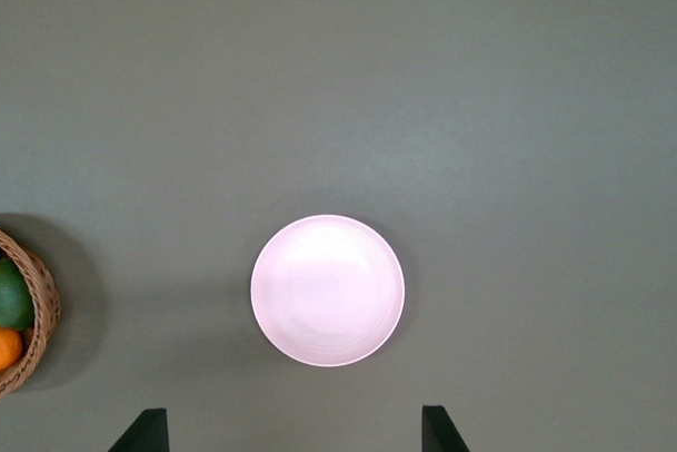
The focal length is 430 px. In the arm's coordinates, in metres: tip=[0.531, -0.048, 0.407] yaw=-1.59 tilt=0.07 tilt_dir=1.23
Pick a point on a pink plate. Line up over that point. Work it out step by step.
Pink plate: at (327, 291)
Going straight down, the gripper lands at: (332, 273)
Gap right in the image ≈ -0.007 m
Gap up in the image ≈ -0.022 m
Image right, in the arm's axes = (cos(yaw), sin(yaw)) = (cos(-1.59), sin(-1.59)) = (-0.019, -1.000)
Image up, in the arm's axes = (-sin(yaw), cos(yaw)) = (1.000, -0.019)
Move = gap right × image right + gap up × image up = -0.007 × (-0.019, -1.000) + (-0.022) × (1.000, -0.019) = (-0.022, 0.007) m
Target = tip + move = (0.531, -0.048) + (-0.022, 0.007) = (0.509, -0.041) m
Length of the move = √((-0.022)² + 0.007²) = 0.023 m
Already lined up (within 0.02 m)? 0.023 ≥ 0.02, so no
